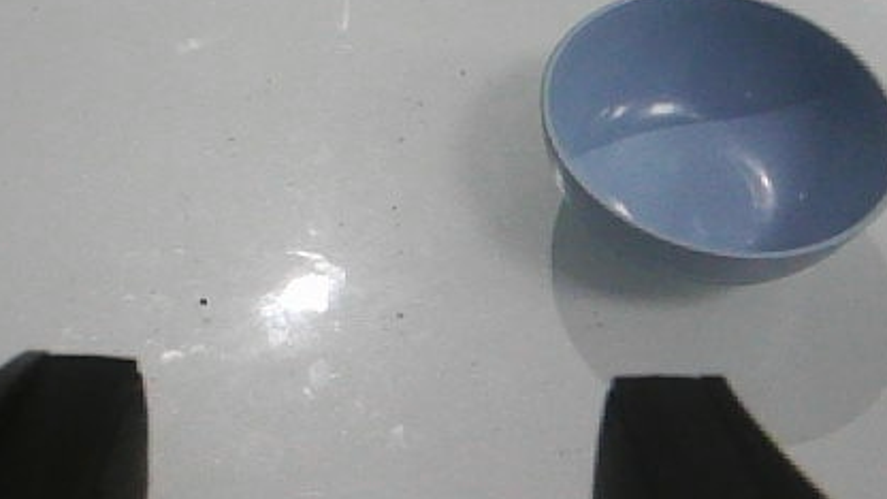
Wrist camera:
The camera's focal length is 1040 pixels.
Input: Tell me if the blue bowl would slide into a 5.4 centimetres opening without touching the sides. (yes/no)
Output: No.
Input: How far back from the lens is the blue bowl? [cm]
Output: 45.7
